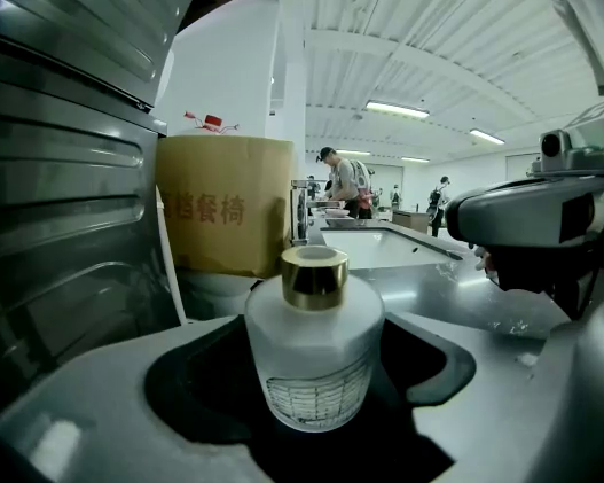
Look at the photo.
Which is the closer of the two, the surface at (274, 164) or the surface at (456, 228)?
the surface at (456, 228)
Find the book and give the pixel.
book not visible
